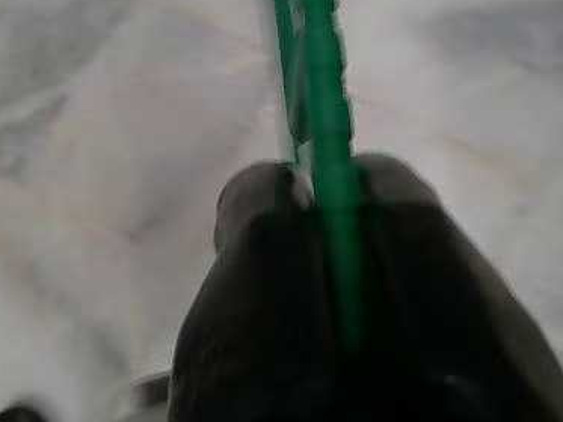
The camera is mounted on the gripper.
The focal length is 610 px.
What distance separates the spot at 506,234 from the camera? (in cm) Just the number.
62.1
How far off is the spot at 506,234 from the spot at 388,103? (in cm) Just the number.
17.1
Estimate depth: the spot at 418,116. (in cm) Just the number.
61.6
Say the depth of the spot at 372,270. (in cm) Just the number.
6.9
Say how far the spot at 272,174 is from the spot at 372,270. (in cm) Just the number.
2.1
